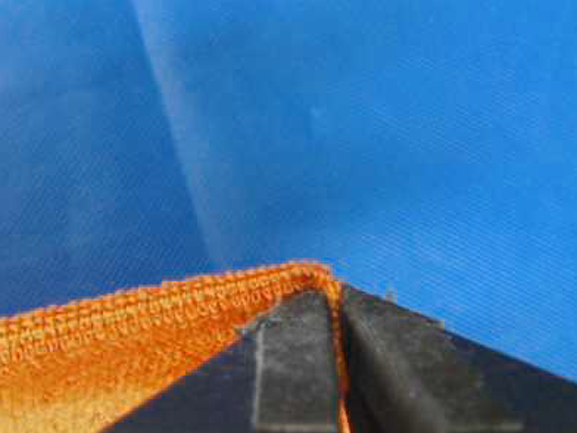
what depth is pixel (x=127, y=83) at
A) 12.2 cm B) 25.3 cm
B
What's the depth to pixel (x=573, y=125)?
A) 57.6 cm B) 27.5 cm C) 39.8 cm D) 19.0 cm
B
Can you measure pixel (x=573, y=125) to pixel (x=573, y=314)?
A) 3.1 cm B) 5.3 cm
B
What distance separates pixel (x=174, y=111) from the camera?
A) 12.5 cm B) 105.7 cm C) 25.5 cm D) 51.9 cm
C
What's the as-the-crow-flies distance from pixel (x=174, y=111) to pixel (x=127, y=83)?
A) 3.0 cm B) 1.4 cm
B
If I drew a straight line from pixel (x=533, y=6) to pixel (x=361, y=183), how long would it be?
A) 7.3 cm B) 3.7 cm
A
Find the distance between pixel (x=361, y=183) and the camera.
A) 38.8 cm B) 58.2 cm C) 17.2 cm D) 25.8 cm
D
